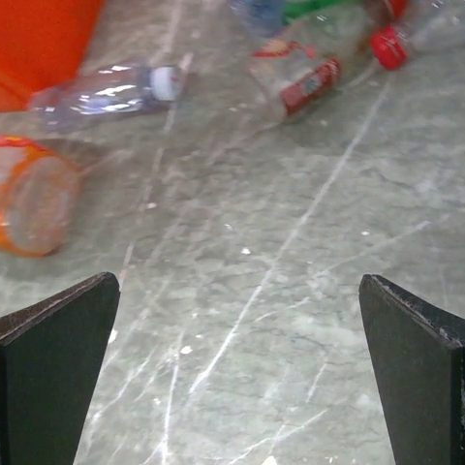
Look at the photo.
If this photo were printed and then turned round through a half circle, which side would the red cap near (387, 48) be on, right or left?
left
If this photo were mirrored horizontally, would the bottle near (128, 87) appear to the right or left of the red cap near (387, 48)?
right
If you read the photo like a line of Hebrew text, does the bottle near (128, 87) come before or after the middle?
after
